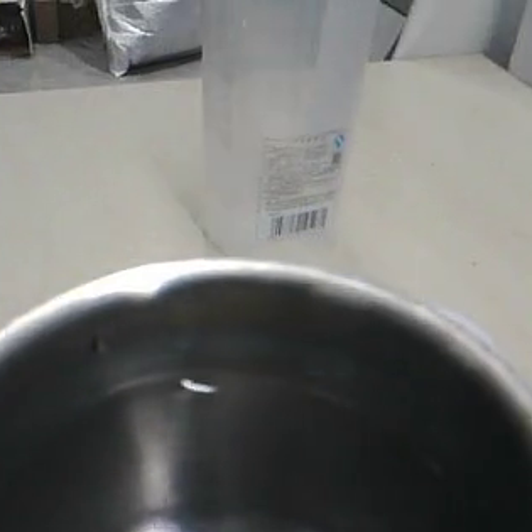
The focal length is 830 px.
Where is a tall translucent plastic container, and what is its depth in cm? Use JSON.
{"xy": [282, 59], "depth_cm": 34.8}
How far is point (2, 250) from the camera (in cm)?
41.6
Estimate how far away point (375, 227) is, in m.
0.449
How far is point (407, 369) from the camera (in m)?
0.104
